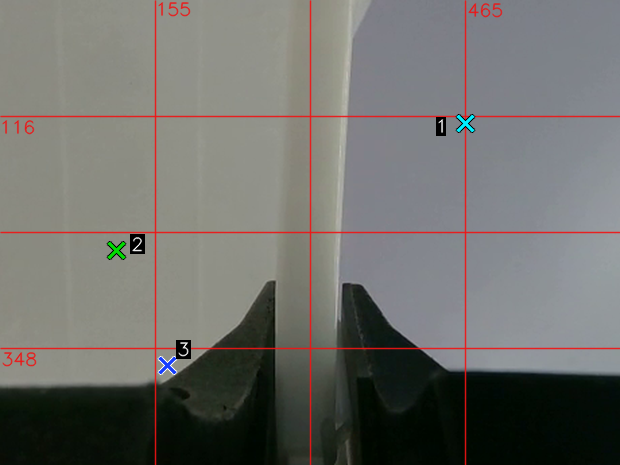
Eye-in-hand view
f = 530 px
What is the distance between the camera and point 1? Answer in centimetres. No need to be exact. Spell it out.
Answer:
thirty-one centimetres
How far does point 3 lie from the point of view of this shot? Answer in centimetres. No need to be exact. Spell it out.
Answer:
twenty centimetres
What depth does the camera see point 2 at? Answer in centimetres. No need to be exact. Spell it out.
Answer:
nineteen centimetres
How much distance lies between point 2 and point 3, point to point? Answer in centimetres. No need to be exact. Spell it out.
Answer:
five centimetres
